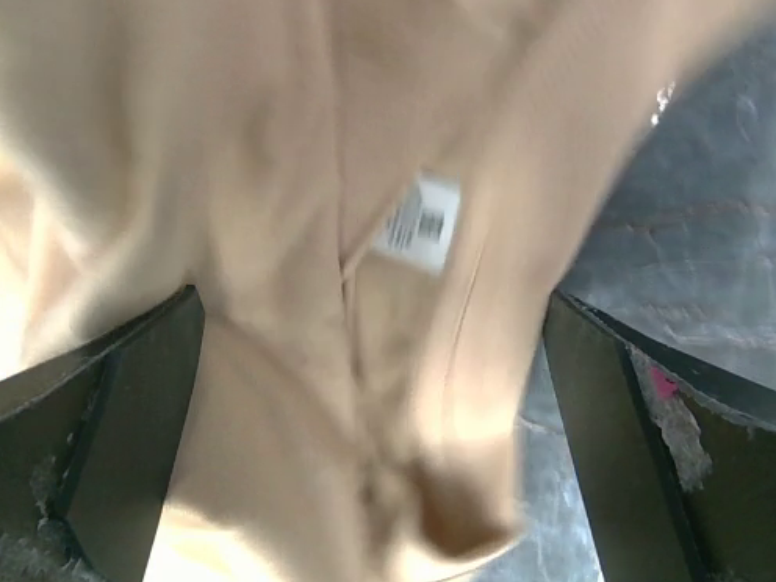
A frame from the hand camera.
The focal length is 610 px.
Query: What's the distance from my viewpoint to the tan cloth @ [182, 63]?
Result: It's about 0.149 metres away.
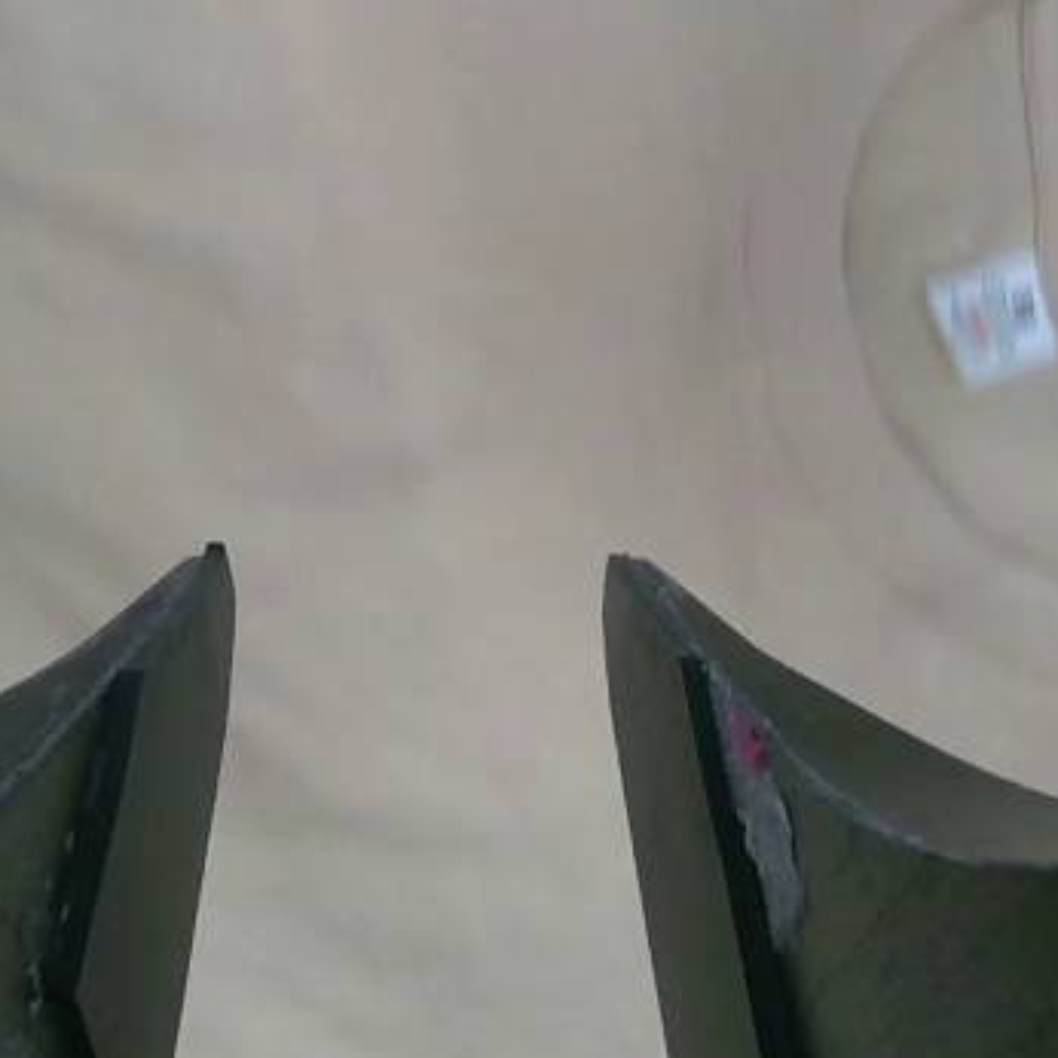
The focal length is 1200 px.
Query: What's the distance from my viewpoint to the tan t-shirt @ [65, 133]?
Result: It's about 0.272 metres away.
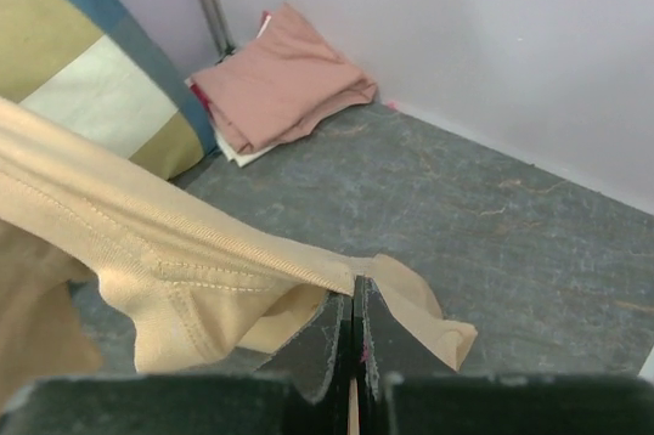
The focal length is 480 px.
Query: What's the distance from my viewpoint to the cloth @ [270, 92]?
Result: It's about 0.808 metres away.
